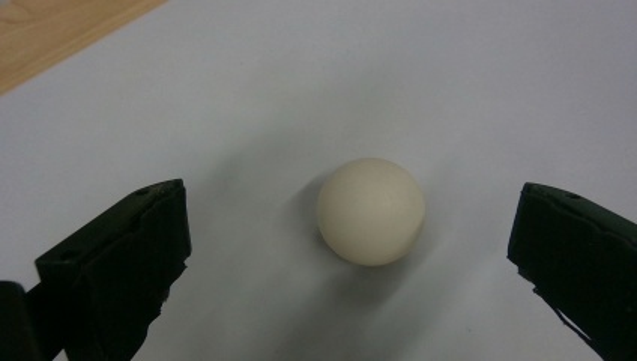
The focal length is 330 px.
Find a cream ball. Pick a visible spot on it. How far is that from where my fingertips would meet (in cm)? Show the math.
Where the fingertips would meet: pixel (346, 202), depth ~ 11.4 cm
Cream ball: pixel (370, 211), depth ~ 10.9 cm
Forward = object depth - fingertip depth = 10.9 - 11.4 = -0.5 cm
Right of the fingertips ~ 0.8 cm
Down from the fingertips ~ 0.3 cm
Distance = sqrt(forward**2 + right**2 + down**2) = sqrt((-0.5)**2 + 0.8**2 + 0.3**2) = 1.0 cm
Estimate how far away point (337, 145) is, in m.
0.16
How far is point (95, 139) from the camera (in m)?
0.16
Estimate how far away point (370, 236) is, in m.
0.11
